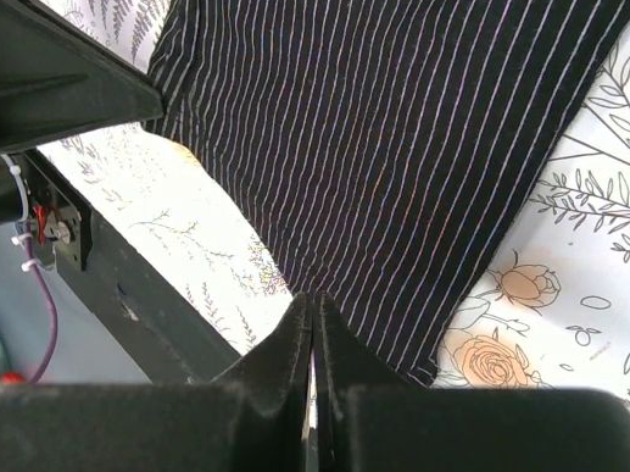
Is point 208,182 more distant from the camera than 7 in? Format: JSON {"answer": true}
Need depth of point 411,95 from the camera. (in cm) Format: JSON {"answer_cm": 16.4}
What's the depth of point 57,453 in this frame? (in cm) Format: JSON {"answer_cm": 3.2}
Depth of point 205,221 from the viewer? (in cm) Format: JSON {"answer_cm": 27.4}
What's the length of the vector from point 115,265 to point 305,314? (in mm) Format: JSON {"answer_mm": 292}
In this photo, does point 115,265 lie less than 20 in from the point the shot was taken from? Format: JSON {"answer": true}
